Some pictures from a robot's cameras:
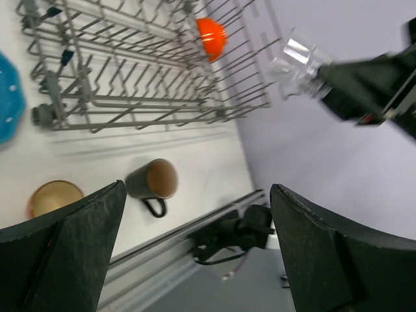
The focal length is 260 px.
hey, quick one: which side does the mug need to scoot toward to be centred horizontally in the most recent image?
right
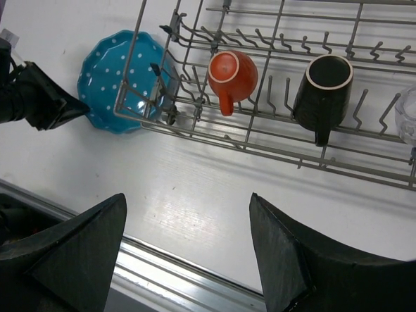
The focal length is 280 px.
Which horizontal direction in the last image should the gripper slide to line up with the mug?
right
